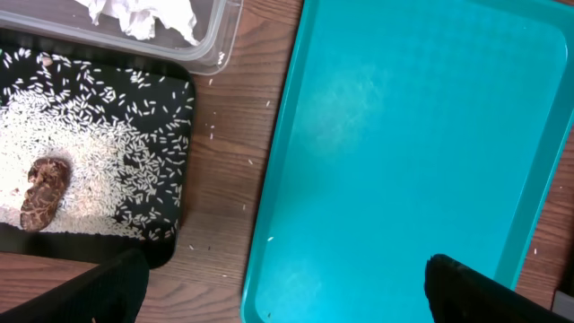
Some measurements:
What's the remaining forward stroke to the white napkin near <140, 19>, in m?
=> 0.200 m.
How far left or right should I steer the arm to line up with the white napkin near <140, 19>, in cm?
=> Left 12.3 cm.
